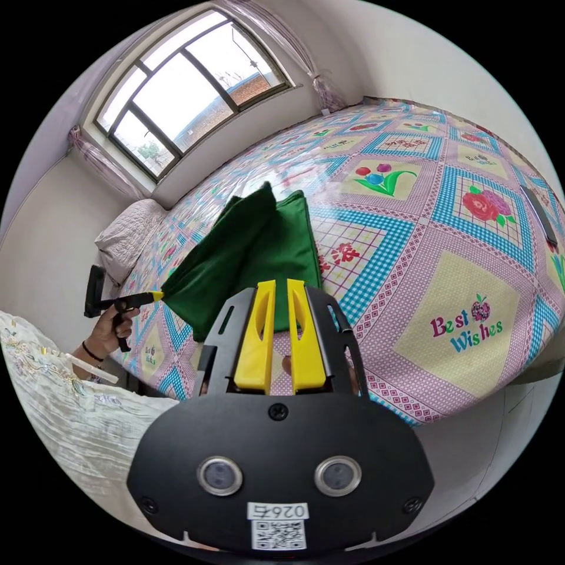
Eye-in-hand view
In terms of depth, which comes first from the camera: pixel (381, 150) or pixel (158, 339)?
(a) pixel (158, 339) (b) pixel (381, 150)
b
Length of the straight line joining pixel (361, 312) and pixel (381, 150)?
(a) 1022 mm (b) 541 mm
b
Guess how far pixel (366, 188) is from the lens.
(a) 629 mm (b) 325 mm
b
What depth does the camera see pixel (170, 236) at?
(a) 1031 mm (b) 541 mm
a
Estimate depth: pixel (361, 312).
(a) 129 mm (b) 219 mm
b
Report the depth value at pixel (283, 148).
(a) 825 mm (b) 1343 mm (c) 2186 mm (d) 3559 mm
a
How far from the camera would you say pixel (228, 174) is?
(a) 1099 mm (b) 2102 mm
a
